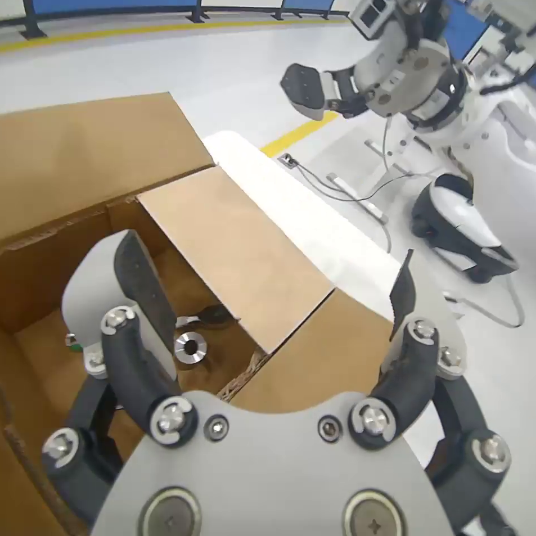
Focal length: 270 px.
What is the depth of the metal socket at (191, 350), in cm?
31.8
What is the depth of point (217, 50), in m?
2.381
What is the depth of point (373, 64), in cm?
23.5
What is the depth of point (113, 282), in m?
0.078
